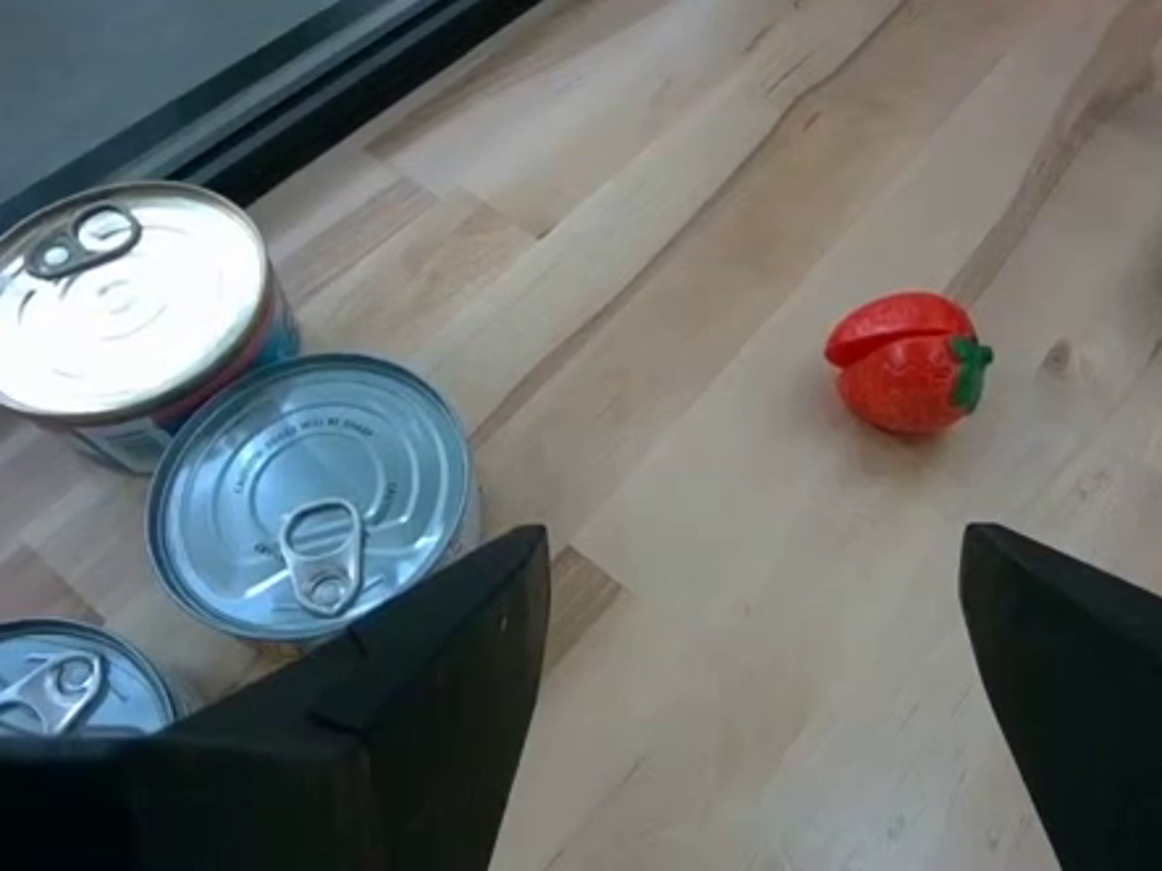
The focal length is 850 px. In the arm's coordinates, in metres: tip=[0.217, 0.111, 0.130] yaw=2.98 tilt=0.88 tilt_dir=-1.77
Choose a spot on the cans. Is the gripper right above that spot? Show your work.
Cans: at (310, 489)
Going straight down, the gripper lands at: (698, 743)
Offset right in the image ~ -0.108 m
Offset up in the image ~ 0.059 m
Image right, in the arm's axes = (cos(yaw), sin(yaw)) = (cos(2.98), sin(2.98)) = (-0.987, 0.161)
Image up, in the arm's axes = (-sin(yaw), cos(yaw)) = (-0.161, -0.987)
Move = offset right * image right + offset up * image up = -0.108 * (-0.987, 0.161) + 0.059 * (-0.161, -0.987) = (0.097, -0.076) m
New position = tip + move = (0.217, 0.111) + (0.097, -0.076) = (0.314, 0.035) m
Distance to move = sqrt(0.097**2 + (-0.076)**2) = 0.123 m
Lined up (within 0.02 m)? 0.123 >= 0.02, so no
